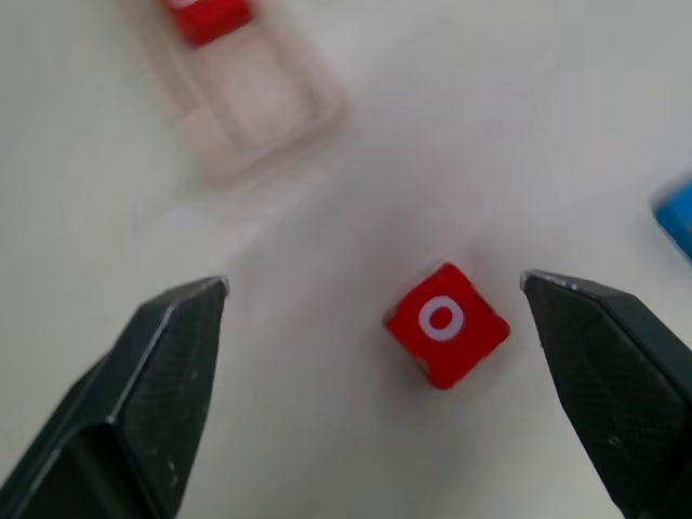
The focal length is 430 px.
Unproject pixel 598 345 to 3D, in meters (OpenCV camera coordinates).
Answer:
(0.044, 0.015, 0.073)

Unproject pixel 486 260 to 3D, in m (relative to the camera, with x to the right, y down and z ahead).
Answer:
(0.047, 0.000, 0.136)

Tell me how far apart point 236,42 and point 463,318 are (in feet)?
0.436

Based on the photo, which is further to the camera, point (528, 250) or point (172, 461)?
point (528, 250)

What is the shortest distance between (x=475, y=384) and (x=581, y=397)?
0.156 ft

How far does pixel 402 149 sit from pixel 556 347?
0.088 meters

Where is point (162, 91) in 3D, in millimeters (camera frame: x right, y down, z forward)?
(-67, -64, 161)

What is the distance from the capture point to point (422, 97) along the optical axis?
155 millimetres

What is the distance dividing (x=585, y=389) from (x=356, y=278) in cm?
7.6

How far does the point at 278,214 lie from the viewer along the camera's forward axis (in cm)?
14.8

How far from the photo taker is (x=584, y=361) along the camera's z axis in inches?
3.04

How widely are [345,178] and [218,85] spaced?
0.201ft

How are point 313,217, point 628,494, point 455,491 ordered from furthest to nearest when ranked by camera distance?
point 313,217
point 455,491
point 628,494

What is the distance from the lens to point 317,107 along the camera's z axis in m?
0.156

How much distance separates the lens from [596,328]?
0.240 feet

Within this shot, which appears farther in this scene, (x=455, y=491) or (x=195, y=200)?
(x=195, y=200)

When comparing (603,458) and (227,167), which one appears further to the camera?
(227,167)

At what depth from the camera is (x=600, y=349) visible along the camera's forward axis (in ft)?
0.237

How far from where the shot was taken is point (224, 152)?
0.154 m

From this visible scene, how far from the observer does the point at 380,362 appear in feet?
0.430

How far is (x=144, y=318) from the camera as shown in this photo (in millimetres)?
70

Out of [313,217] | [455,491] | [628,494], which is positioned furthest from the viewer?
[313,217]
